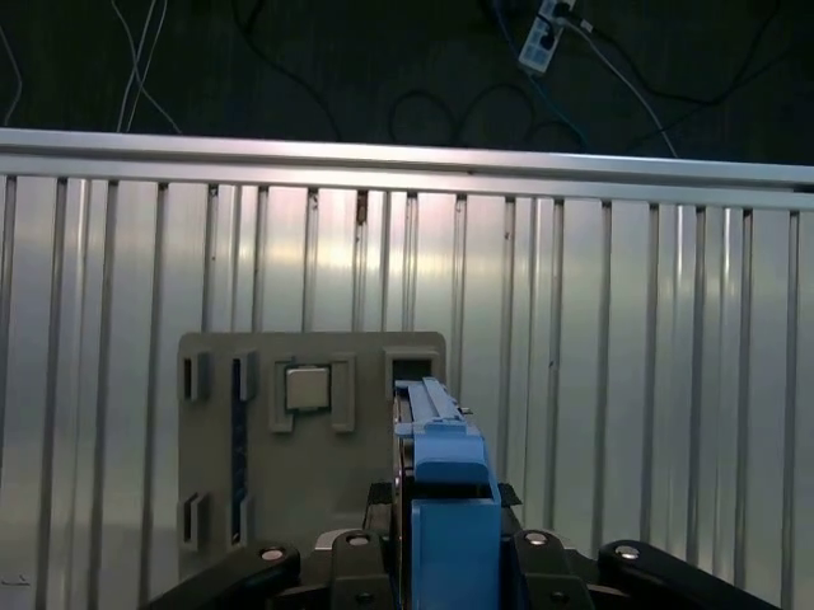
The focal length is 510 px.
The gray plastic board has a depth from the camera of 39.1 cm.
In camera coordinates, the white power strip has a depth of 125.0 cm.
